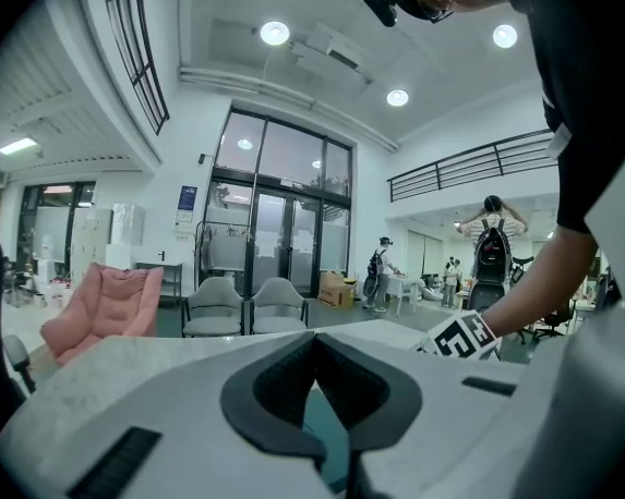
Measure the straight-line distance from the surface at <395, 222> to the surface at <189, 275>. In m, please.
Estimated: 5.632 m.
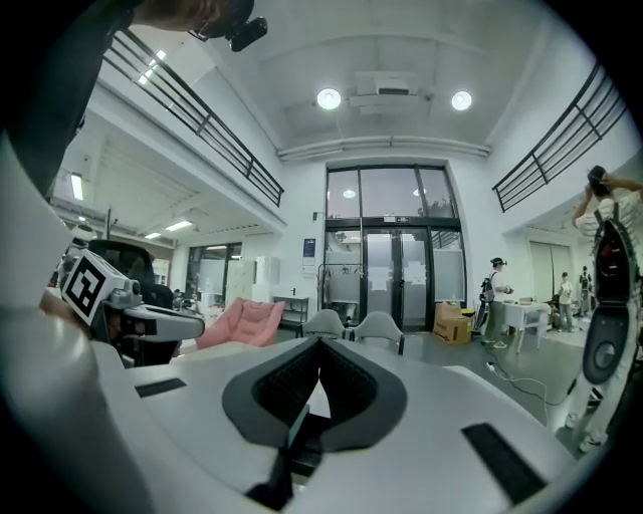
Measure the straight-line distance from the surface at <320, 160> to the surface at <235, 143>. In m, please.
Estimated: 2.381 m.
